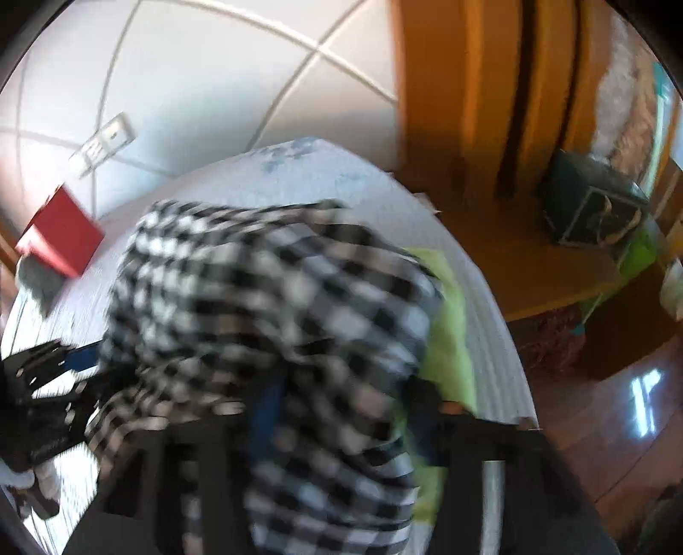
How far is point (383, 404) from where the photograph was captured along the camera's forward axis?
8.1cm

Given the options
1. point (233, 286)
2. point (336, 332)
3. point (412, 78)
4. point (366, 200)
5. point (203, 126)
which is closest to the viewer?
point (336, 332)

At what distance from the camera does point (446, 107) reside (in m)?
0.375

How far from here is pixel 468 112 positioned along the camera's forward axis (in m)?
0.368

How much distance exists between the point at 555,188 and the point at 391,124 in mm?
400

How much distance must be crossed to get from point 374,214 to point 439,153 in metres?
0.342

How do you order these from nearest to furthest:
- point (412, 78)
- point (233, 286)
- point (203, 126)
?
point (233, 286) → point (412, 78) → point (203, 126)

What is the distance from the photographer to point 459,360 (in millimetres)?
123

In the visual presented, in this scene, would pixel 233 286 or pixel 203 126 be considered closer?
pixel 233 286

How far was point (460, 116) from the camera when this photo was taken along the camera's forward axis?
1.265ft

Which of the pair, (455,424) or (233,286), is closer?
(455,424)

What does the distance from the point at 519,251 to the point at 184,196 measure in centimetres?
60.9

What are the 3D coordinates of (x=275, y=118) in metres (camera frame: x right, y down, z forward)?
(-0.137, -0.365, 0.470)

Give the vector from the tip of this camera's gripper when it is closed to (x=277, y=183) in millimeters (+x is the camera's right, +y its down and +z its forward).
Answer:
(-77, -166, 174)

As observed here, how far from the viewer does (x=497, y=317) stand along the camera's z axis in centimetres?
17.1

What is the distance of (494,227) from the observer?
1.528ft

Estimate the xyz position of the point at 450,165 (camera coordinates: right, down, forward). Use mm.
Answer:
(234, -258, 472)

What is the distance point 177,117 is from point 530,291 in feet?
2.634

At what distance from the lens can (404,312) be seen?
89 millimetres

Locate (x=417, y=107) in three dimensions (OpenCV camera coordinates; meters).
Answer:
(0.143, -0.330, 0.383)

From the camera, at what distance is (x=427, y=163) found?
0.478 meters

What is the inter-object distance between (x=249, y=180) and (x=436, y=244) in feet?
0.844

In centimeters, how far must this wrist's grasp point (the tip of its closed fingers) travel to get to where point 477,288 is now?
12.6

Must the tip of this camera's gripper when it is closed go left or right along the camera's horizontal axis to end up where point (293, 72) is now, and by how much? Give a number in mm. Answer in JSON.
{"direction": "left", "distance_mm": 93}

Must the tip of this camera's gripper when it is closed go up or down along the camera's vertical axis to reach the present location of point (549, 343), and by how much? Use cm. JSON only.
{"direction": "down", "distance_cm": 17.8}

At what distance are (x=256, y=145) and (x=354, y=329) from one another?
22.82 inches

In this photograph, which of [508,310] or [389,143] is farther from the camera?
[389,143]
